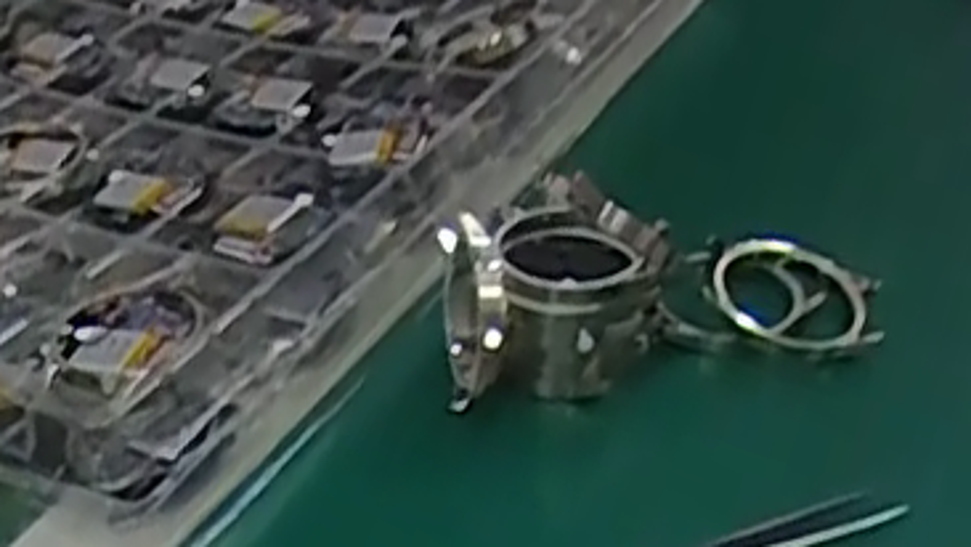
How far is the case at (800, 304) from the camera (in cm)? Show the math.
Opposite edges: (708, 265), (882, 337)
Physical span ≈ 5.8 cm
Span in the image = √((882 − 708)² + (337 − 265)²) = 188 px
Focal length ≈ 1490 px
Depth = focal length × physical span / span in the image = 1490 × 5.8 / 188 = 46.0 cm
